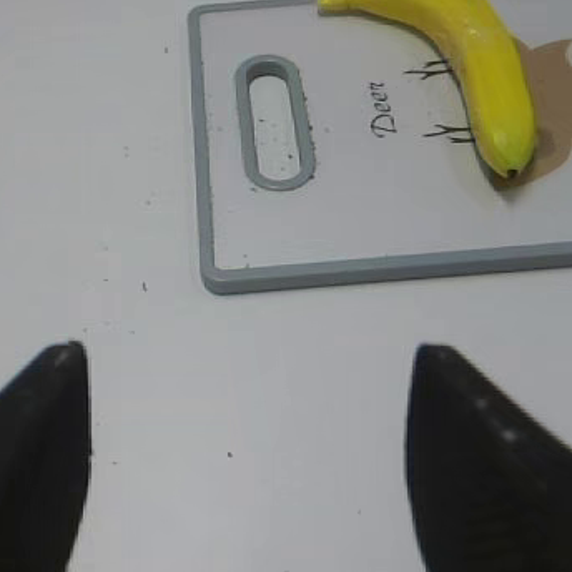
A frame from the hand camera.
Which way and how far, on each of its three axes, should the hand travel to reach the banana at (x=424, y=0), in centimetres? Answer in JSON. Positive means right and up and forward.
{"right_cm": 11.1, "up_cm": 0.7, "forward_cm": 39.9}
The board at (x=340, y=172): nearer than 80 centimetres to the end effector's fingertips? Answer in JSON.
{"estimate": true}
